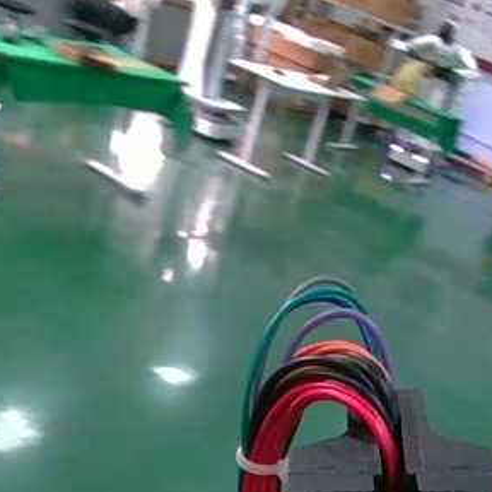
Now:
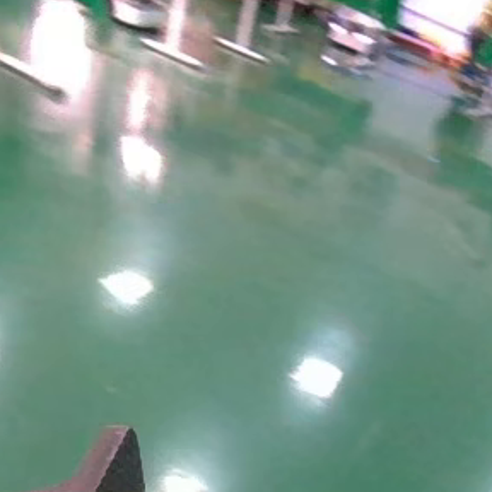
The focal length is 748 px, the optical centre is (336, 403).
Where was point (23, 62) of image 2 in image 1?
[110, 168]
